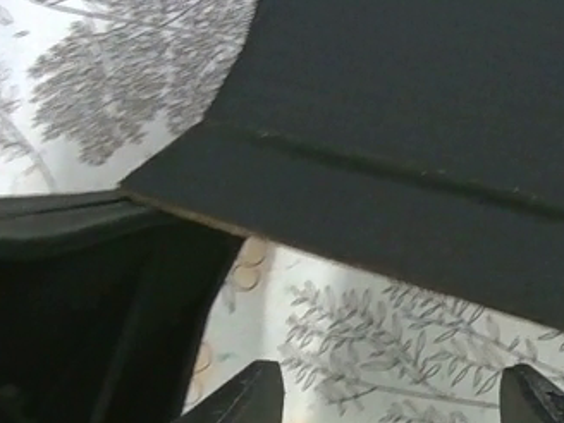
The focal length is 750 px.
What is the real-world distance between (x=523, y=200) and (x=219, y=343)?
11.3 cm

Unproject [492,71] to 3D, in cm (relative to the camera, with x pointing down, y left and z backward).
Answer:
(-3.1, -4.7, -16.3)

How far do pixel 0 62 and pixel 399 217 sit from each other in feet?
0.591

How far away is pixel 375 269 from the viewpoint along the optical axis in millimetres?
144

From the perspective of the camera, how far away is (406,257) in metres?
0.144

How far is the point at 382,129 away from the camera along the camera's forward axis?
0.164 m

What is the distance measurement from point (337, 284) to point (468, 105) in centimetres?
7.3

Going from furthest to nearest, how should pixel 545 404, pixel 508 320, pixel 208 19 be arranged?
1. pixel 208 19
2. pixel 508 320
3. pixel 545 404

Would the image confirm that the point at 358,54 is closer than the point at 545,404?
No

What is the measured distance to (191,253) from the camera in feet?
0.578

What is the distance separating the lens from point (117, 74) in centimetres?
25.6

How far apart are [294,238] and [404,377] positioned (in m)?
0.070

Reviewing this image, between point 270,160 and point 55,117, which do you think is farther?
point 55,117

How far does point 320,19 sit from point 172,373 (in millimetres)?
91

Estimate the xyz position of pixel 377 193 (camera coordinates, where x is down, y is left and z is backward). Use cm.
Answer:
(-0.4, -2.0, -15.5)

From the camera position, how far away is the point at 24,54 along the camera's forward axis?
10.73 inches

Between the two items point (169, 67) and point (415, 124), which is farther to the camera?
point (169, 67)

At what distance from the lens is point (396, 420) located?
0.200 m

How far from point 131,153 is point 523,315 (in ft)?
0.504

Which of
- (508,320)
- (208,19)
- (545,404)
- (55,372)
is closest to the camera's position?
(545,404)

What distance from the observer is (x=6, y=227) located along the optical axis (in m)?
0.134

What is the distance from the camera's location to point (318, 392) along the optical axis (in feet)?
0.689

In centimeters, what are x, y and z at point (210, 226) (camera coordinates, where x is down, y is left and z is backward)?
(0.4, 1.6, -18.0)
